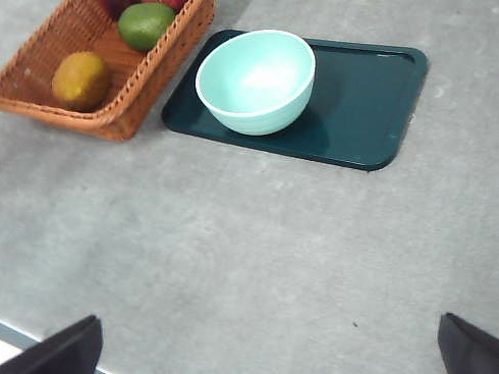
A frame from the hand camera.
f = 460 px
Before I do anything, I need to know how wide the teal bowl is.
11.8 centimetres

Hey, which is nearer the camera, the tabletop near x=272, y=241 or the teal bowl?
the tabletop

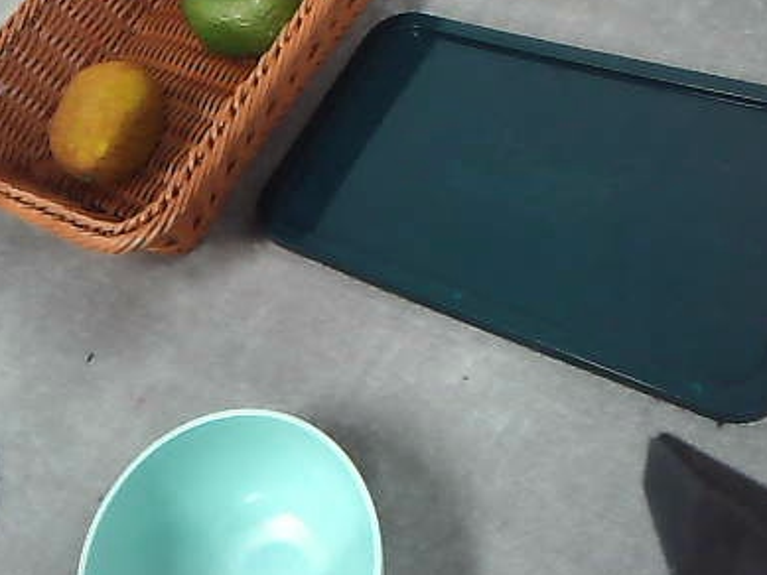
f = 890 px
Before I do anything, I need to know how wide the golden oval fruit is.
5.7 centimetres

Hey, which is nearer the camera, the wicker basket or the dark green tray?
the dark green tray

